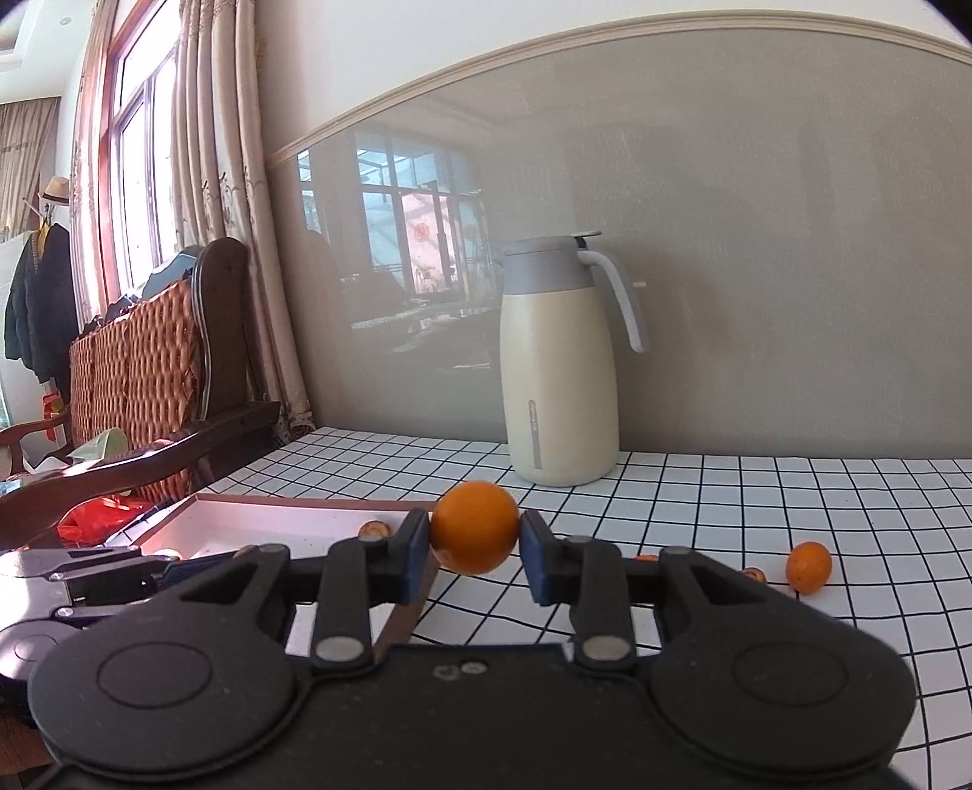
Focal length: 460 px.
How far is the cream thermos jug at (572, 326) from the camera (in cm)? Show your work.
Physical size ≈ 26.6 cm
Edge pixels: (568, 236), (579, 484)
Size in pixels = √((579 − 568)² + (484 − 236)²) = 248 px
Distance from the camera = focal length × physical size ÷ size in pixels = 460 × 26.6 ÷ 248 = 49.3 cm
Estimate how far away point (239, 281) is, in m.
0.768
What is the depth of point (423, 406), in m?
0.742
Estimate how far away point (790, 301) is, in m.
0.427
